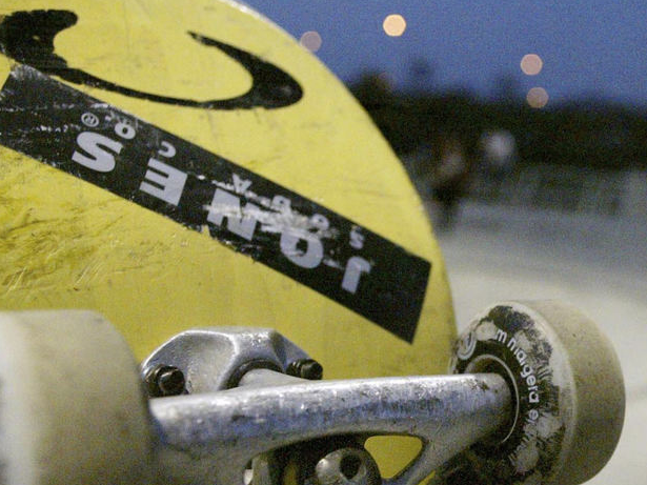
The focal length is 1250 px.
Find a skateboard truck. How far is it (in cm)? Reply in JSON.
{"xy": [240, 431], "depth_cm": 29.3}
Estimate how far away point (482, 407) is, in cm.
34.1
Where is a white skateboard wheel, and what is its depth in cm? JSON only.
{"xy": [43, 448], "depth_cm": 25.8}
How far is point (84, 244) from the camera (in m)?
0.38
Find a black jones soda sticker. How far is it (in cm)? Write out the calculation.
Position in the image: (211, 198)
Edges: (0, 94), (423, 301)
Apparent span = sqrt((423 - 0)^2 + (301 - 94)^2) = 471 px
Real span ≈ 15.3 cm
Depth = focal length * real span / apparent span = 1250 * 15.3 / 471 = 40.6 cm
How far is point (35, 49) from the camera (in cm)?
38.7
